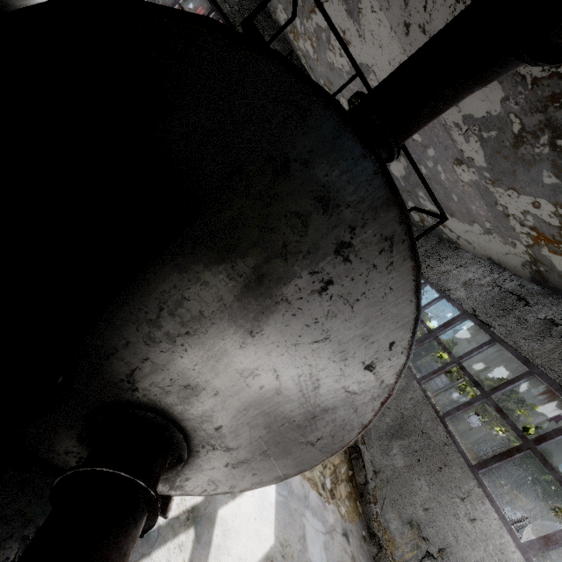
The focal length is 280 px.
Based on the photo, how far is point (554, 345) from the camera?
6.54 meters

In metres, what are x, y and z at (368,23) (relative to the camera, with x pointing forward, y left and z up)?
(6.89, -2.14, 6.32)

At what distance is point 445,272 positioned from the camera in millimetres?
10977

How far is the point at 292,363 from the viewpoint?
2061mm

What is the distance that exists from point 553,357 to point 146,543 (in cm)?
837

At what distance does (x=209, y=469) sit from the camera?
99.1 inches

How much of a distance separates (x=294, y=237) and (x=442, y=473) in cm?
714

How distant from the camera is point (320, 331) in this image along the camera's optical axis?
6.41ft

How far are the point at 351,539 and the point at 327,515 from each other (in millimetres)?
822

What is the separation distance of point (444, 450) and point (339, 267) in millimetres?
6962

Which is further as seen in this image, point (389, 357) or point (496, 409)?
point (496, 409)

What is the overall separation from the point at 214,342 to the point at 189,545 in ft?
9.30

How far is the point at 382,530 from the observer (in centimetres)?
605

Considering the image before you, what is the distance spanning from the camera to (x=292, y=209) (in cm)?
164

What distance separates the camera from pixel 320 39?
10.1 metres

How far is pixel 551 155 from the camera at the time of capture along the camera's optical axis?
4.79 meters

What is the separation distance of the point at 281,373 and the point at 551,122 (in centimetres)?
573

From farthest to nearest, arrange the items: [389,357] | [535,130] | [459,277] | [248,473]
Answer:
[459,277] > [535,130] > [248,473] > [389,357]

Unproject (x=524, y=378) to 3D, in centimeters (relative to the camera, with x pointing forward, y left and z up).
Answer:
(648, -562, -226)

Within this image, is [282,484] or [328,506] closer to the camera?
[282,484]

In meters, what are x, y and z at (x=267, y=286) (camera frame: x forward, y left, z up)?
(1.83, 0.09, -0.04)

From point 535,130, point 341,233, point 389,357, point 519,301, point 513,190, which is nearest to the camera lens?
point 341,233
